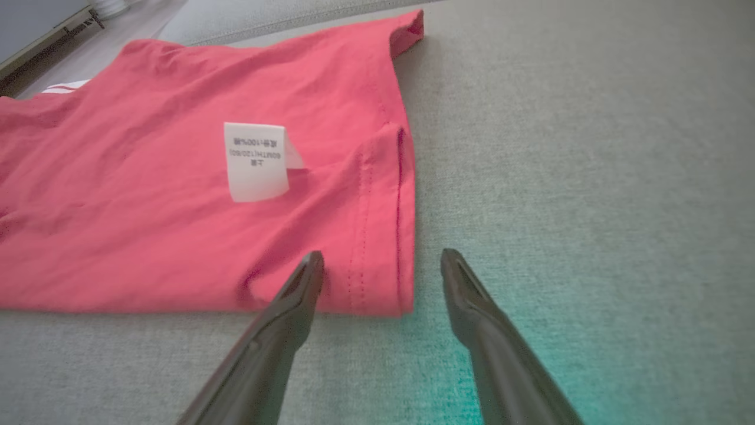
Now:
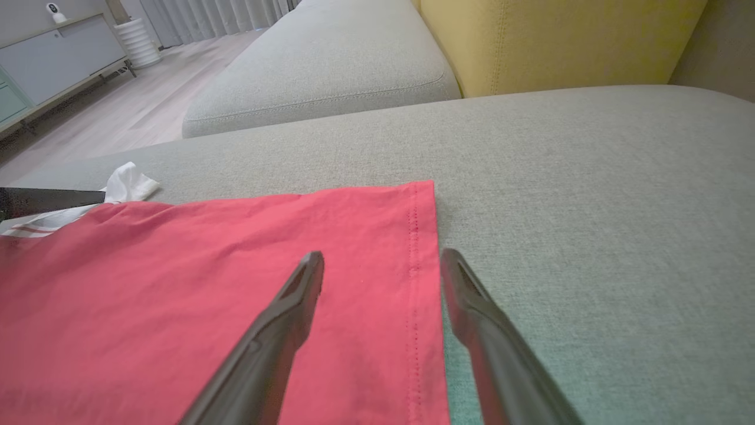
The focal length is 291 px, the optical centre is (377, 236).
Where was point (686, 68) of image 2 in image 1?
out of view
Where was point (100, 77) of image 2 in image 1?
[65, 30]
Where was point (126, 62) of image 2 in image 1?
[91, 13]
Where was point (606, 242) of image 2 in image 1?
[604, 105]
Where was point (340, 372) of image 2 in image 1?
[317, 232]
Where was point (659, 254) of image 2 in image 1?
[661, 114]
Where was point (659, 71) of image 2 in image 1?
out of view
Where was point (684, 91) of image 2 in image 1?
out of view
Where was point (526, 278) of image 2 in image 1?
[517, 141]
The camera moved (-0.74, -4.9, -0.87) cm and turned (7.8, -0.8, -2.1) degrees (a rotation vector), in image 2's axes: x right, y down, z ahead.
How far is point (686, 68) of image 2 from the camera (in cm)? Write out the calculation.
Same point in image 1: out of view, so can't triangulate
Depth by eye ≈ 41.2 cm
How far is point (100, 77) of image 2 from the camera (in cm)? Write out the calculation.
Same point in image 1: (65, 30)
Lens distortion: too large to triangulate
Depth by eye ≈ 217.9 cm
